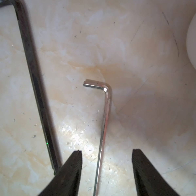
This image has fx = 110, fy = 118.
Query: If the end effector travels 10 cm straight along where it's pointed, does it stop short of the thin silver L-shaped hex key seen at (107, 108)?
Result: no
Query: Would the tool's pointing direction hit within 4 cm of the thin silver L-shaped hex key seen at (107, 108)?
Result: yes
